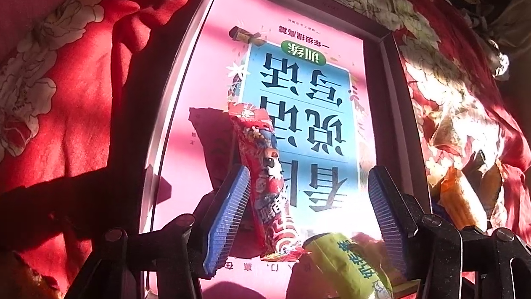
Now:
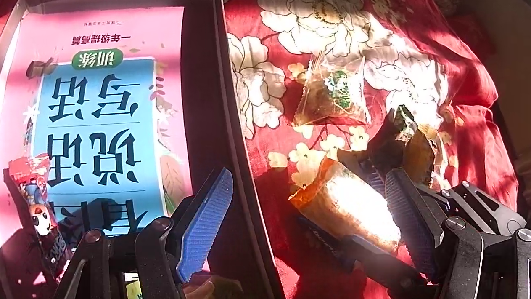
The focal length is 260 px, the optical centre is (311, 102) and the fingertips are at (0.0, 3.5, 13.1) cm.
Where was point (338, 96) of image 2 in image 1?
[454, 133]
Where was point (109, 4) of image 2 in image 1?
[306, 12]
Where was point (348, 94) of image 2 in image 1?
[461, 132]
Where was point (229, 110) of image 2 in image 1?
[404, 126]
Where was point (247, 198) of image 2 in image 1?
[416, 184]
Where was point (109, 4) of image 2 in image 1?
[306, 13]
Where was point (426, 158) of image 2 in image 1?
[497, 184]
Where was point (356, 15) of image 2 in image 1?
[455, 82]
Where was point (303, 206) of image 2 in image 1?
[441, 193]
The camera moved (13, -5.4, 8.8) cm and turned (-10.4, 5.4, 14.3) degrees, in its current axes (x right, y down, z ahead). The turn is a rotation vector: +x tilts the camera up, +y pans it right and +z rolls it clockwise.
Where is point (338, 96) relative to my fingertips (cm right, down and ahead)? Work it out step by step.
In image 1: (454, 133)
Lens distortion: too large to triangulate
Estimated depth ≈ 21.6 cm
Right of the camera = (x − centre x) × depth ÷ focal length = (338 − 311) × 21.6 ÷ 260 = 2.2 cm
Down from the camera = (y − centre y) × depth ÷ focal length = (96 − 102) × 21.6 ÷ 260 = -0.5 cm
Offset = (right, down, depth) − fingertips = (2.2, -0.5, 21.6) − (0.0, 3.5, 13.1) = (2.2, -4.0, 8.5) cm
Would closing now pinch that exact spot? no
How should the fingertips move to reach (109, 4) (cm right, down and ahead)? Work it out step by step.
In image 1: (306, 12)
Lens distortion: too large to triangulate
Estimated depth ≈ 17.8 cm
Right of the camera ≈ -19.2 cm
Down from the camera ≈ -9.4 cm
Offset = (right, down, depth) − fingertips = (-19.2, -9.4, 17.8) − (0.0, 3.5, 13.1) = (-19.2, -12.9, 4.7) cm
Would closing now pinch that exact spot? no
